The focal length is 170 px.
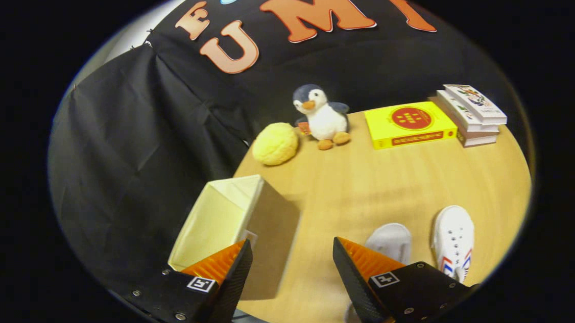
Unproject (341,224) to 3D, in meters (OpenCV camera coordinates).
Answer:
(0.116, 0.155, 0.324)

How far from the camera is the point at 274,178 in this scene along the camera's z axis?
0.552m

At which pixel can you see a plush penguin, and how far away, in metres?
(321, 117), 0.490 metres

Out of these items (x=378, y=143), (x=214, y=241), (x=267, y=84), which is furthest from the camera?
(x=267, y=84)

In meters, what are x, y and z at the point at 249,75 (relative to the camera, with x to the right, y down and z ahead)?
(-0.186, -0.487, 0.710)

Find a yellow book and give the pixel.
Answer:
[408,124]

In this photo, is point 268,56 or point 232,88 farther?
point 232,88

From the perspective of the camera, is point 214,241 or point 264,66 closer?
point 214,241

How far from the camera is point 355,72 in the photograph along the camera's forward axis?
20.69 inches

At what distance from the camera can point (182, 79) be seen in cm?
76.2

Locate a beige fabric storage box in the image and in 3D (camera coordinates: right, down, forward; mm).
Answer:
(243, 228), at (-69, 118, 234)

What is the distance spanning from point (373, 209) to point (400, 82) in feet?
1.848

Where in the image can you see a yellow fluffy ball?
[276, 144]

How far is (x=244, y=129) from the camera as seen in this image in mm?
1060

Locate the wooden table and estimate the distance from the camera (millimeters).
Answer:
(365, 187), 360 millimeters

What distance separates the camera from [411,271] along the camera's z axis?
0.177 ft

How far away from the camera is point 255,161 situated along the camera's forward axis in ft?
2.261

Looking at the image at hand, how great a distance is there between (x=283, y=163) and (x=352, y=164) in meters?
0.244

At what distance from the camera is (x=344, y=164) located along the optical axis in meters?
0.445

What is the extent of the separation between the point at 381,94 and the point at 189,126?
1.035 metres

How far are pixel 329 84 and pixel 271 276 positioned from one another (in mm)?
760

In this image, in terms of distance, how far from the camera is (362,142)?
46.8 centimetres
